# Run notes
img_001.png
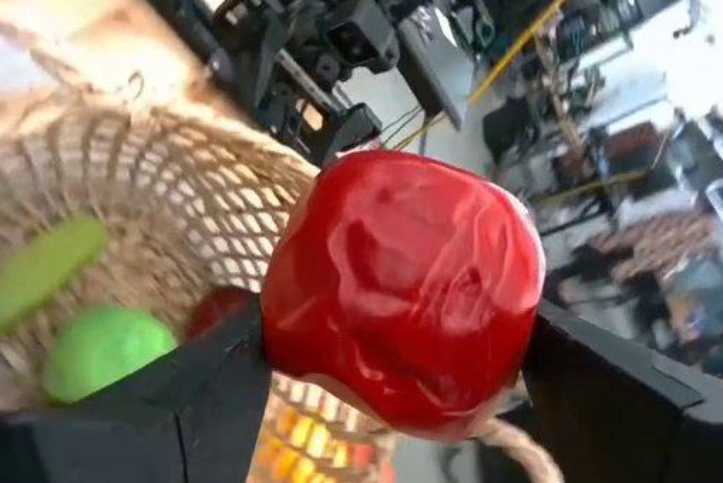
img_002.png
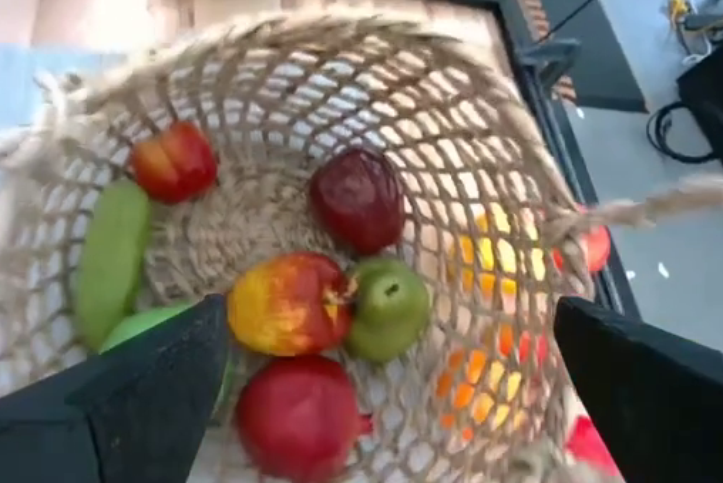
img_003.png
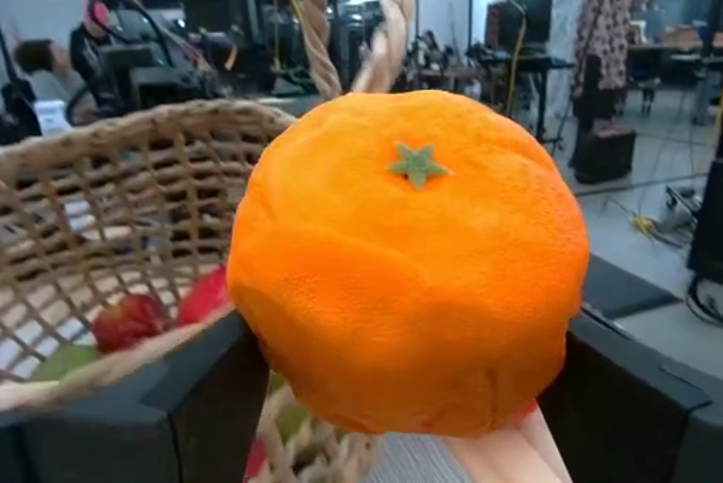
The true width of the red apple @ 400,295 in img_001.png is 2.1 in.
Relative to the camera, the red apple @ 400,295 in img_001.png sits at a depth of 3.3 in.
